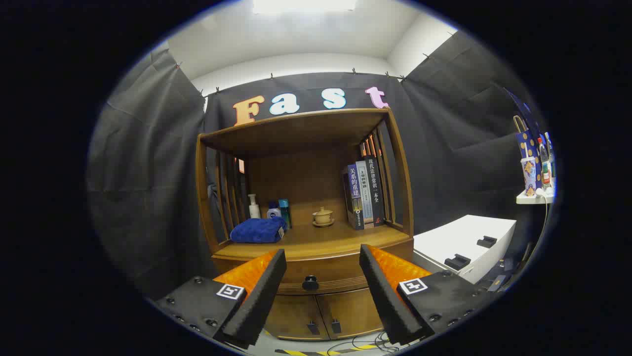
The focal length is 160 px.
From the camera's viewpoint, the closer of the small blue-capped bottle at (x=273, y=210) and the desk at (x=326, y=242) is the desk.
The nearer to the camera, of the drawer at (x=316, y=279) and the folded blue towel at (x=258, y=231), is the drawer.
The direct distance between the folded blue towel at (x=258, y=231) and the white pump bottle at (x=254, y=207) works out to 226mm.
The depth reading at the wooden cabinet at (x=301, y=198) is 737mm.
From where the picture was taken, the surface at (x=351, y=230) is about 535mm away.
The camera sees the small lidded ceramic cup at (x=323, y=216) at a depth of 641mm.
